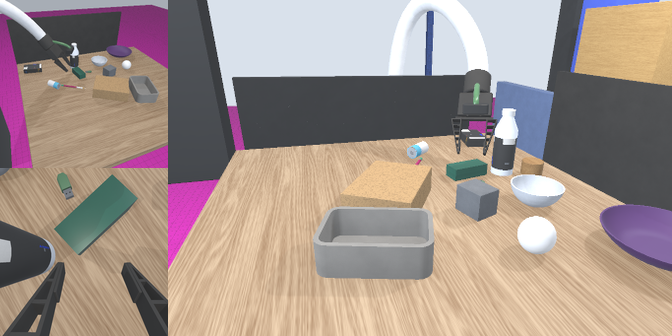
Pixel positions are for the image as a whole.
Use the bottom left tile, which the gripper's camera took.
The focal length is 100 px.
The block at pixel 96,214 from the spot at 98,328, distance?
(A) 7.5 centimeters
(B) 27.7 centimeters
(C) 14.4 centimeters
C

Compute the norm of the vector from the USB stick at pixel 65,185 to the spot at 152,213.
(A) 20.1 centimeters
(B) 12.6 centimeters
B

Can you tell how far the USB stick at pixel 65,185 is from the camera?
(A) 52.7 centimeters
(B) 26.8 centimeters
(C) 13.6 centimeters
C

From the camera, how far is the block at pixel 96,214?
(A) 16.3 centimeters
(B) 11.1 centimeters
B

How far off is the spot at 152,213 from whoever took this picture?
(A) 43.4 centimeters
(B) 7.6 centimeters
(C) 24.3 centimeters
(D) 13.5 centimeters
D

